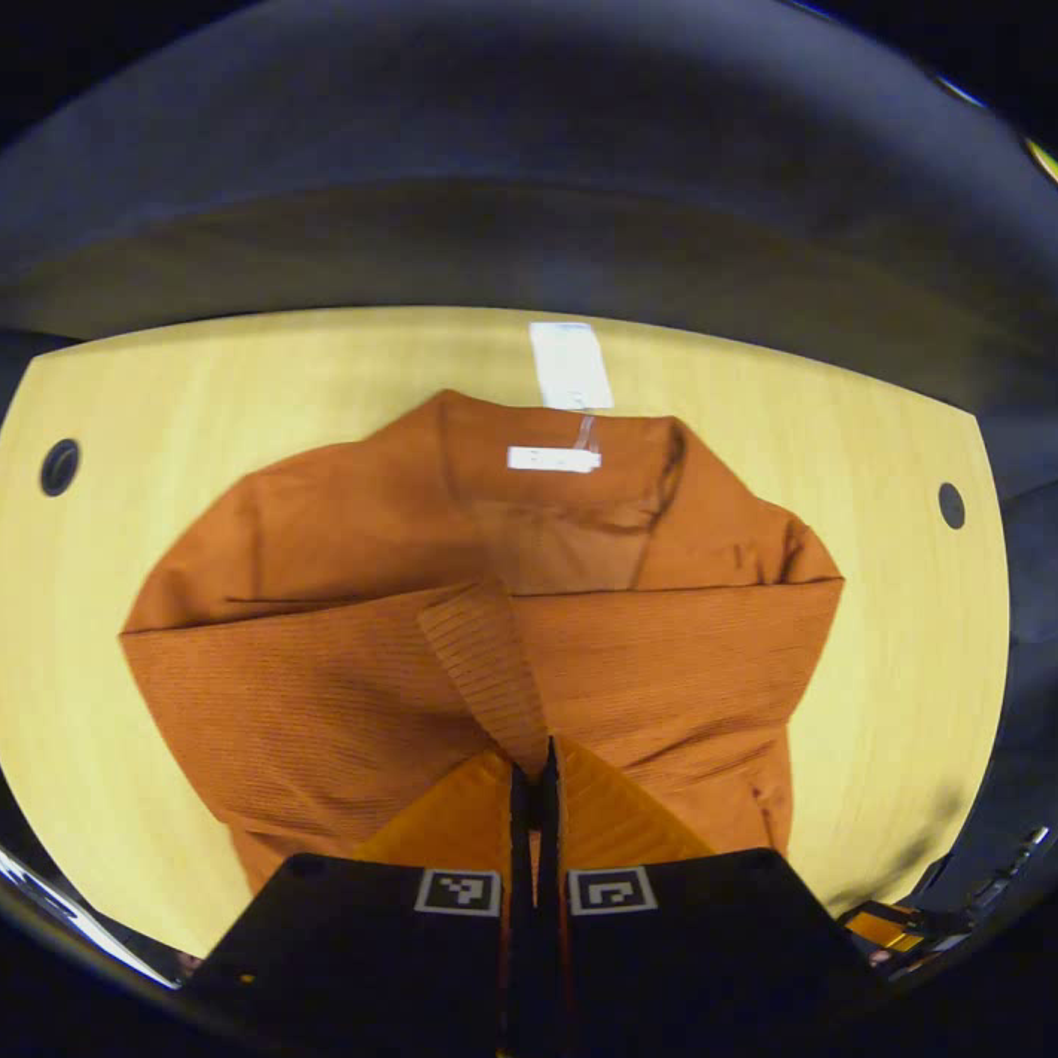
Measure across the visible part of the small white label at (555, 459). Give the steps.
Real span ≈ 6.2 cm
Opposite edges: (507, 457), (600, 461)
Span in the image = sqrt((600 - 507)^2 + (461 - 457)^2) = 93 px
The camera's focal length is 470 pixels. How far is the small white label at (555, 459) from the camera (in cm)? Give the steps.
Depth = focal length * real span / span in the image = 470 * 6.2 / 93 = 31.3 cm
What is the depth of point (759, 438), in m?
0.337
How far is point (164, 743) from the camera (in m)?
0.244
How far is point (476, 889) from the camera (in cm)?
6.0
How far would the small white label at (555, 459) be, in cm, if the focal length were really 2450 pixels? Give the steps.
Depth = focal length * real span / span in the image = 2450 * 6.2 / 93 = 163.3 cm
